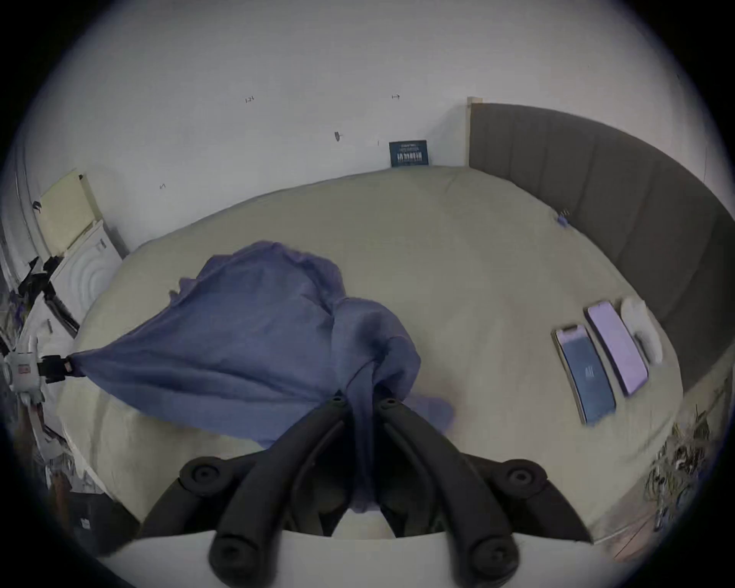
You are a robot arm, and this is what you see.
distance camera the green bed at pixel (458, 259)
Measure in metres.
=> Depth: 0.342 m.
